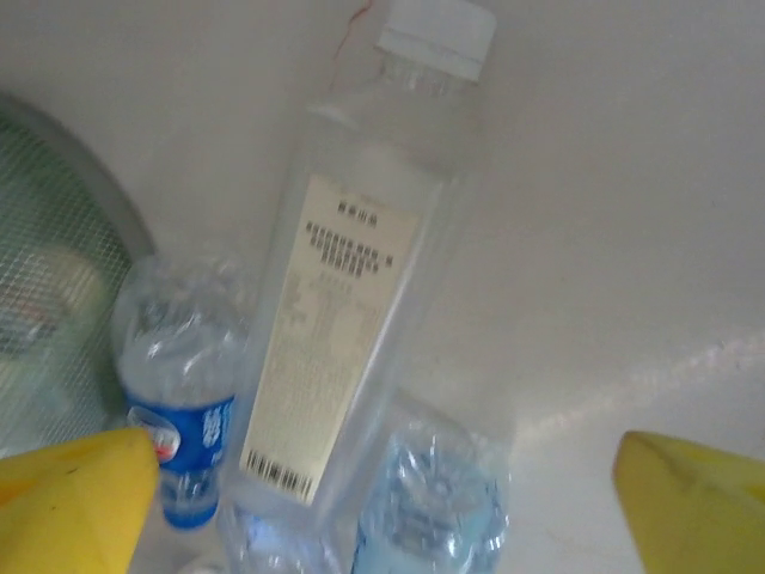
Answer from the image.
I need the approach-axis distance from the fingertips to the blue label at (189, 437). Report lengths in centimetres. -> 7.7
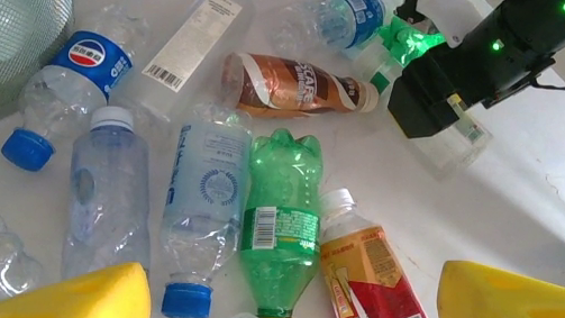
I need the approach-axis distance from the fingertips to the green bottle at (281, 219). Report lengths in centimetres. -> 19.1
